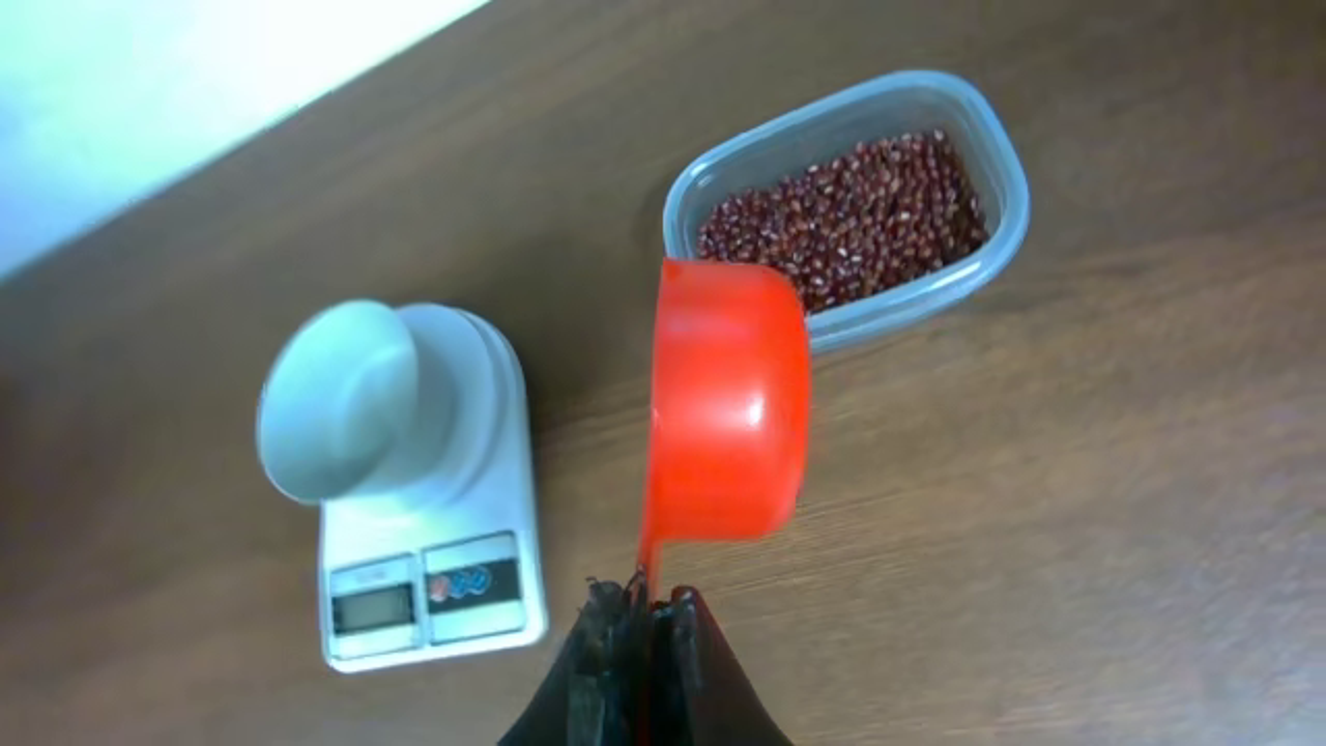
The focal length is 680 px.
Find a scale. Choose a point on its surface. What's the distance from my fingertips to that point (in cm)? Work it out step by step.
Where the fingertips would meet: at (655, 619), depth ≈ 9.5 cm
Scale: at (429, 579), depth ≈ 39.9 cm
Forward = object depth - fingertip depth = 39.9 - 9.5 = 30.4 cm
Right of the fingertips ≈ -13.5 cm
Down from the fingertips ≈ 8.9 cm
Straight-line distance = sqrt(forward^2 + right^2 + down^2) = sqrt(30.4^2 + (-13.5)^2 + 8.9^2) = 34.4 cm
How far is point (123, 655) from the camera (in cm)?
50.8
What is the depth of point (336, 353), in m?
0.424
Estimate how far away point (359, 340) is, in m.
0.424
